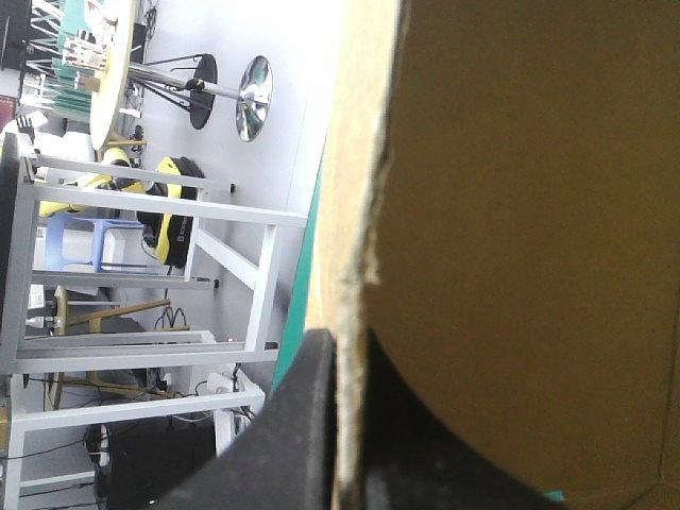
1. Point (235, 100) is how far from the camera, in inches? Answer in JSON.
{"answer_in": 133.8}
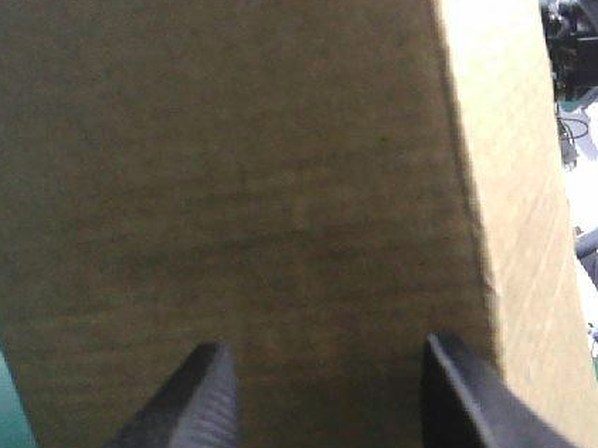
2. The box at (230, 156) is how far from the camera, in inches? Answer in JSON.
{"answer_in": 4.6}
